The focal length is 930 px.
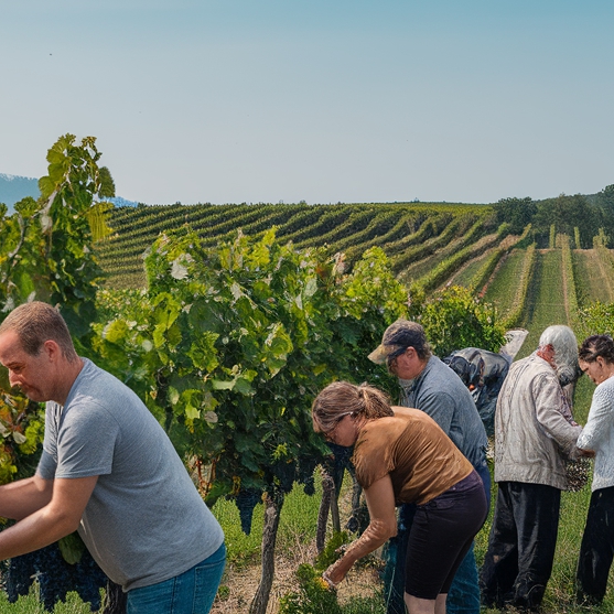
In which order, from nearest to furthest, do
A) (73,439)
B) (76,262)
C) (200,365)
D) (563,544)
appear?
(73,439)
(76,262)
(200,365)
(563,544)

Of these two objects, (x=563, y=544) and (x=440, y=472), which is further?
(x=563, y=544)

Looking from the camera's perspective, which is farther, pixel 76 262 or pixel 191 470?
pixel 191 470

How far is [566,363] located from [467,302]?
11.5 metres

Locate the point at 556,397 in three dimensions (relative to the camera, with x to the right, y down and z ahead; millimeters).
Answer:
(1459, 532, 5484)

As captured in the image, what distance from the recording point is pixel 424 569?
418 cm

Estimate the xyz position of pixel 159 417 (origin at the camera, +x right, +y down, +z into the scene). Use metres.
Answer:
(-0.71, 0.53, 4.45)

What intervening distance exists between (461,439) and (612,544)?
44.9 inches

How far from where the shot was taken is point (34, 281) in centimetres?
347

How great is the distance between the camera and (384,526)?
3936 mm

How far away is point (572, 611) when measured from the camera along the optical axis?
17.5 ft

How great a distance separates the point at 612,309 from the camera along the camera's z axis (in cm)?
2478

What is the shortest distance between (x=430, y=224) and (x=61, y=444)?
7547 cm

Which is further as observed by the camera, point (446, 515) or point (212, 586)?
point (446, 515)

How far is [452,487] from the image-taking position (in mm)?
4166

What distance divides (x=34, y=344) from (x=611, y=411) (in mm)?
3565

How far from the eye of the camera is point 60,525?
2606mm

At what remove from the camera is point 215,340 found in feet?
17.4

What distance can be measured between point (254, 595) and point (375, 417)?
2810mm

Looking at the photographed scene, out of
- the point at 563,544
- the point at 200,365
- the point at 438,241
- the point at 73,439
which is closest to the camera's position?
the point at 73,439

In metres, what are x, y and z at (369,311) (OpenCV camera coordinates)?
(0.53, 0.04, 7.84)

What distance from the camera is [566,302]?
49.3 metres

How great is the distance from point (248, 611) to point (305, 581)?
174 centimetres
